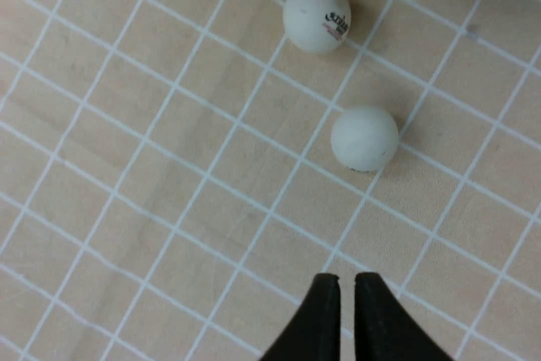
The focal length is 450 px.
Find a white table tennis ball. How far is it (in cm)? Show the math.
Position in the image: (363, 139)
Opposite edges: (330, 139), (398, 139)
Size in pixels = 398 - 330 = 68 px
True size: about 3.8 cm
Distance from the camera = focal length * true size / size in pixels = 450 * 3.8 / 68 = 25.1 cm
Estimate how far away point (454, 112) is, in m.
0.285
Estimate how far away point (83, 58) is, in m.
0.302
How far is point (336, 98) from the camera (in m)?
0.290
